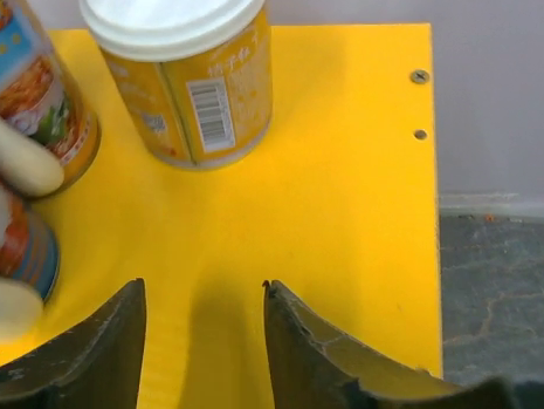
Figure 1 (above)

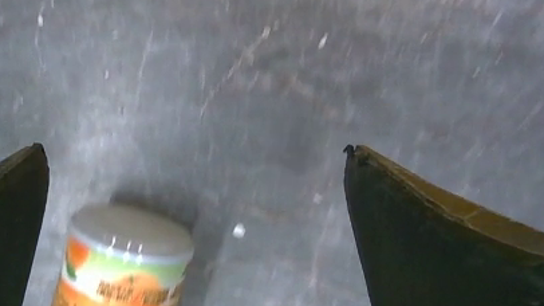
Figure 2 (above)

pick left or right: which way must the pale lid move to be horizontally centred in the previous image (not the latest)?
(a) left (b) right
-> (b) right
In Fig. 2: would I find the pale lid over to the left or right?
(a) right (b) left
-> (b) left
